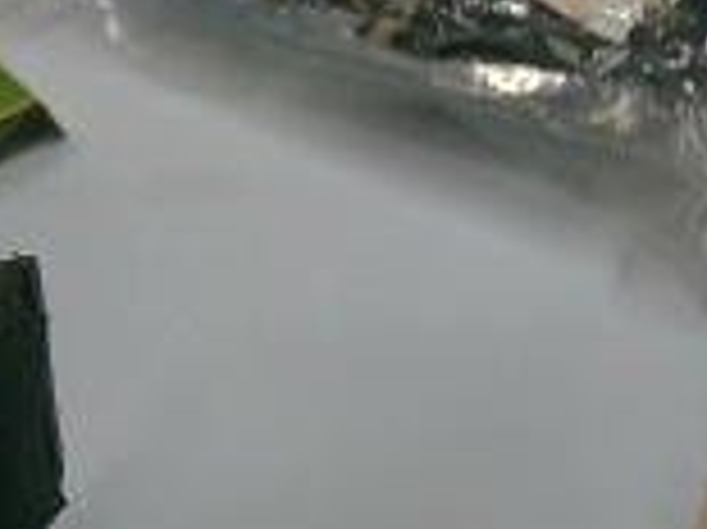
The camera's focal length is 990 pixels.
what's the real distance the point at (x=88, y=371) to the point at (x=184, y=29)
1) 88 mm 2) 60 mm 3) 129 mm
3
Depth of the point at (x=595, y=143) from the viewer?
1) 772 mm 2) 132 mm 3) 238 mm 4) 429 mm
3
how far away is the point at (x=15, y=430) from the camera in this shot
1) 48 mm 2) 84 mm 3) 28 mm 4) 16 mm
2
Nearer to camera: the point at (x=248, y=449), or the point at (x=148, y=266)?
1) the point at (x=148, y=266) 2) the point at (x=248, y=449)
2
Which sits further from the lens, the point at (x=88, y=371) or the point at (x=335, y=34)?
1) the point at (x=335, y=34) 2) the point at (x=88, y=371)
1
